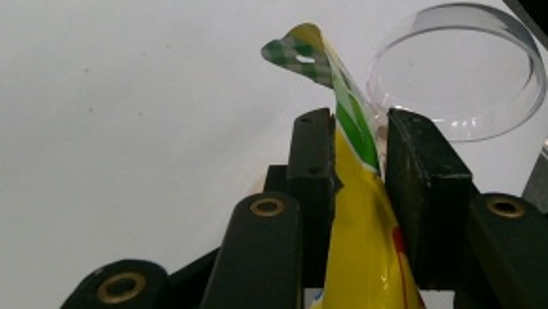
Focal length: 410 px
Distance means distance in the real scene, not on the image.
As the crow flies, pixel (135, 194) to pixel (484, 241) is 23.8 centimeters.
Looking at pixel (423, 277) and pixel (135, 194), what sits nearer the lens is pixel (423, 277).
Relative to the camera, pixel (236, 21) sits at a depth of 31.6 centimeters.
